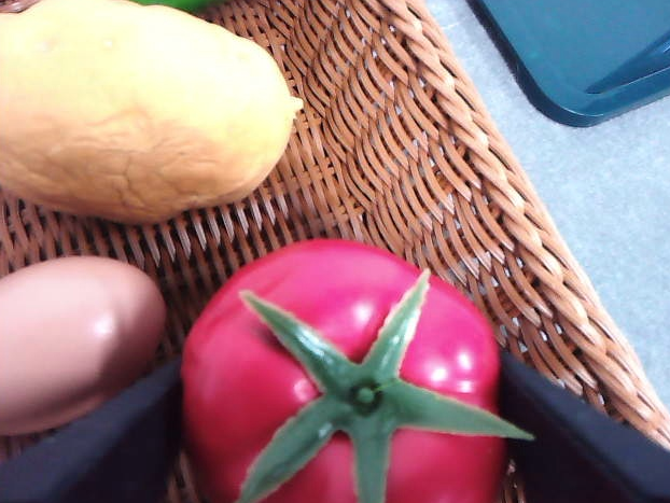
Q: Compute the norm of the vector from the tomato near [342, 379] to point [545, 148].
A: 17.3 cm
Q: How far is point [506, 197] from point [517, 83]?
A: 11.6 cm
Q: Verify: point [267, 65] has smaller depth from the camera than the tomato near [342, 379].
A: no
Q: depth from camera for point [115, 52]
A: 13.3 cm
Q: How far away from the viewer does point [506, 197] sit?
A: 13.8 cm
